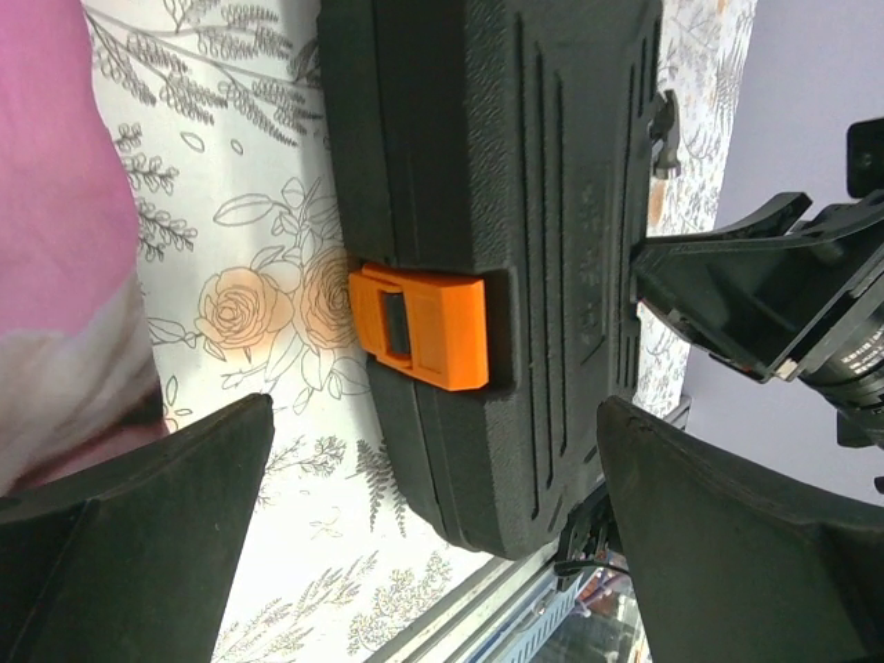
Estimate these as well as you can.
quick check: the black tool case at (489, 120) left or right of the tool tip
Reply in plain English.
I'd say right.
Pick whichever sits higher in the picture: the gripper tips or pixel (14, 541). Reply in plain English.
The gripper tips are higher in the picture.
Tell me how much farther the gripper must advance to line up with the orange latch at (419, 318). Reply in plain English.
Around 0.036 metres to go.
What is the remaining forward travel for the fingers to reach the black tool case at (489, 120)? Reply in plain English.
0.056 metres or so.
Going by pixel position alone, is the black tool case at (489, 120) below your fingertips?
No.
